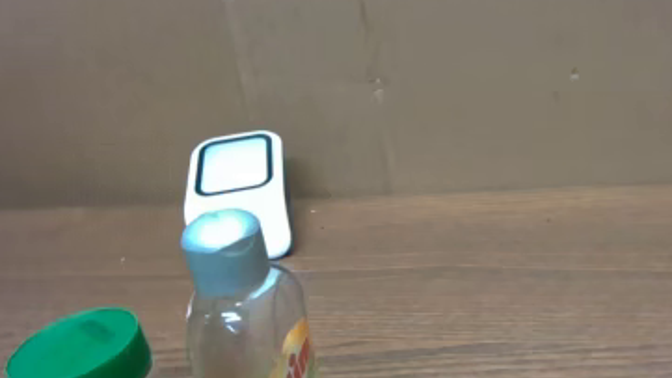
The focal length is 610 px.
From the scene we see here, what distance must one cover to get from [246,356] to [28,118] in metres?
0.65

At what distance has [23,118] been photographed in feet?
2.56

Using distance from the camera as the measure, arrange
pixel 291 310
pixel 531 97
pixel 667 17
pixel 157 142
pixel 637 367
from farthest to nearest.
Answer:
pixel 157 142 > pixel 531 97 > pixel 667 17 > pixel 637 367 > pixel 291 310

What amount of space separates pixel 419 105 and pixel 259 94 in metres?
0.17

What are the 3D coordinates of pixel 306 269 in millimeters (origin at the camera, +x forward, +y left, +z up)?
(537, 25, -71)

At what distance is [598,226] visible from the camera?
51.3 centimetres

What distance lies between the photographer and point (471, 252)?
1.679ft

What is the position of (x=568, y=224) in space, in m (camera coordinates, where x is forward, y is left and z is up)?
(0.523, -0.210, -0.032)

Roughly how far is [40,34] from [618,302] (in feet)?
2.19

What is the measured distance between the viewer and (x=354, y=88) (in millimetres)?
627

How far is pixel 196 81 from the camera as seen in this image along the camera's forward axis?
683 millimetres

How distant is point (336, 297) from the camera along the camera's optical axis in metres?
0.48

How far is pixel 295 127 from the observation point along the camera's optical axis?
66.7 cm

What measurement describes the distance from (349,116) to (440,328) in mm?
289

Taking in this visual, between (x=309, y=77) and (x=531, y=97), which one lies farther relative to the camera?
(x=309, y=77)

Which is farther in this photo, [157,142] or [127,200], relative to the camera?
[127,200]

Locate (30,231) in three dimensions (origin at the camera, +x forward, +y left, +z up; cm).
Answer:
(73.9, 34.9, -5.1)

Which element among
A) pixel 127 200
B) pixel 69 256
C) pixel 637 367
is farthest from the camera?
pixel 127 200

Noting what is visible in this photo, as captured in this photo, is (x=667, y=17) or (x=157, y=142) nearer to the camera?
(x=667, y=17)

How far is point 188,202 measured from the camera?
1.846ft

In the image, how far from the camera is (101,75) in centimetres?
71.9

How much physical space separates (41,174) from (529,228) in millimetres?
613

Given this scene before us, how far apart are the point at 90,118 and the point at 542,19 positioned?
1.715 ft
